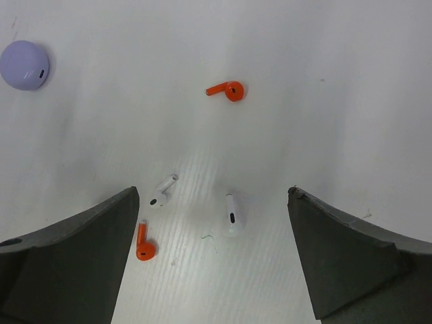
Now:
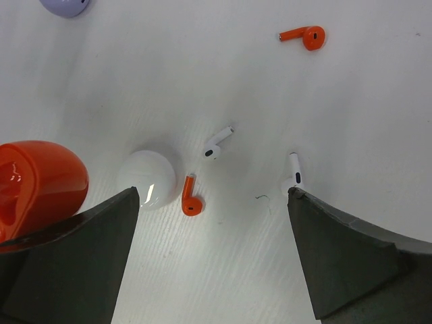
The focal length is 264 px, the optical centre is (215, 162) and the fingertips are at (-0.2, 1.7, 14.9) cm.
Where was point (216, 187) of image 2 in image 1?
[166, 231]
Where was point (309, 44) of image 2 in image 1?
[232, 96]
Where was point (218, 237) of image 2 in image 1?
[173, 277]
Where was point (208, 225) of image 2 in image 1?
[163, 267]
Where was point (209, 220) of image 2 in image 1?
[163, 262]
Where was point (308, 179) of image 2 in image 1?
[245, 217]
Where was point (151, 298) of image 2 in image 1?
out of view
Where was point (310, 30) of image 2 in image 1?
[230, 85]
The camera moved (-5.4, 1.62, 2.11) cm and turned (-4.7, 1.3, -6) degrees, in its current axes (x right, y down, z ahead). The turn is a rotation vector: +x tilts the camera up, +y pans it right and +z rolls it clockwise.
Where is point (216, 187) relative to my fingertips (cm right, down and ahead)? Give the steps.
Match in image 1: (166, 231)
Lens distortion: small
Without the rotation = (166, 231) rotated by (4.7, -1.3, 6) degrees = (155, 203)
Shift in x = 155 - 216 = -61 px
Pixels from centre = 155 - 215 = -60 px
Depth = (focal length * move right - pixels from centre * move ahead) / shift = (264 * (-5.4) - (-60) * 2.11) / (-61) = (-1425.6 - (-126.6)) / (-61) = -1299 / (-61) = 21.3 cm
Right of the camera = (x - centre x) * depth / focal length = (216 - 215) * 21.3 / 264 = 0.1 cm
Down from the camera = (y - centre y) * depth / focal length = (187 - 162) * 21.3 / 264 = 2.0 cm
Offset = (right, down, depth) - fingertips = (0.1, 2.0, 21.3) - (-0.2, 1.7, 14.9) = (0.3, 0.3, 6.4) cm
Is that point where the fingertips would close? no
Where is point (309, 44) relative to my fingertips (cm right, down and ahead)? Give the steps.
Match in image 1: (232, 96)
Lens distortion: small
Without the rotation = (232, 96) rotated by (4.7, -1.3, 6) degrees = (234, 75)
Shift in x = 234 - 309 = -75 px
Pixels from centre = 234 - 215 = 19 px
Depth = (focal length * move right - pixels from centre * move ahead) / shift = (264 * (-5.4) - 19 * 2.11) / (-75) = (-1425.6 - 40.09) / (-75) = -1465.69 / (-75) = 19.5 cm
Right of the camera = (x - centre x) * depth / focal length = (309 - 215) * 19.5 / 264 = 6.9 cm
Down from the camera = (y - centre y) * depth / focal length = (44 - 162) * 19.5 / 264 = -8.7 cm
Offset = (right, down, depth) - fingertips = (6.9, -8.7, 19.5) - (-0.2, 1.7, 14.9) = (7.1, -10.4, 4.6) cm
Is that point where the fingertips would close? no
